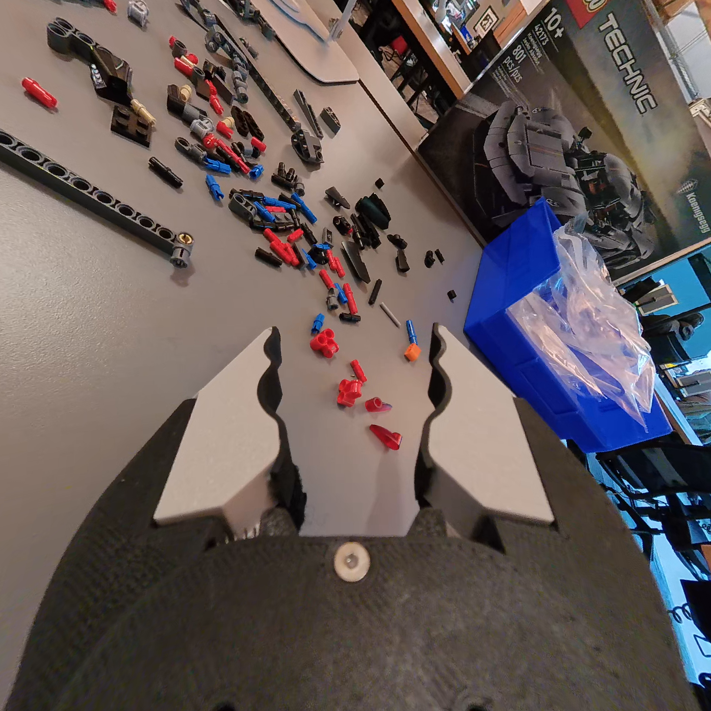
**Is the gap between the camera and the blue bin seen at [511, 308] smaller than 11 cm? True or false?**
false

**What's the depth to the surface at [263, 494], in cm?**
6.8 cm

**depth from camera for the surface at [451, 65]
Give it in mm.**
1458 mm

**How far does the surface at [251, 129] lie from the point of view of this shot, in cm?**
22.0 cm

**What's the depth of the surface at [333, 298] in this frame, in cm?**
19.7 cm

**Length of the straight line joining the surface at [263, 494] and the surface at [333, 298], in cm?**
14.6 cm

